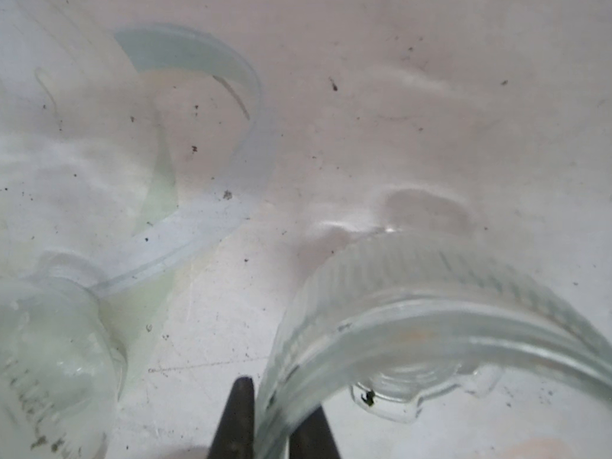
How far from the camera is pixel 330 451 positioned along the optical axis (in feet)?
0.250

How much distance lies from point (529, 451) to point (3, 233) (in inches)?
8.26

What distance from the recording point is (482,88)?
0.129 metres

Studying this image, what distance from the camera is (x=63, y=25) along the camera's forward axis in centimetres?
13.2

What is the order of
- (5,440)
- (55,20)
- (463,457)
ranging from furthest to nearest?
(463,457) → (55,20) → (5,440)

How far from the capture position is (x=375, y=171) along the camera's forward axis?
0.137m

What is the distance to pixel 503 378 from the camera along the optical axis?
150 mm

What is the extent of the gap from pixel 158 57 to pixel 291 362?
0.352 feet

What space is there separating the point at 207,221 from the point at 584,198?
0.126 m

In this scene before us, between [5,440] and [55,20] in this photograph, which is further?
[55,20]

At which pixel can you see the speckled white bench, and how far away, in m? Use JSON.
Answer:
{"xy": [456, 19], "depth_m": 0.125}

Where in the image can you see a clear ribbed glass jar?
(428, 276)

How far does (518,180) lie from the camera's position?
0.443ft

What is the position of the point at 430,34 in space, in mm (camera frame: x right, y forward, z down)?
(40, 127, -60)

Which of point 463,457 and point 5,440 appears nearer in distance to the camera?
point 5,440

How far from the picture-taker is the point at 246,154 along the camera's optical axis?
0.139 metres

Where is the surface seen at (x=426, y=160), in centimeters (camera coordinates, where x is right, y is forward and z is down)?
(4.0, 13.6, -2.2)

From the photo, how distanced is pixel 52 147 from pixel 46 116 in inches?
0.44

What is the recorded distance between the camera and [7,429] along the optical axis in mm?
108
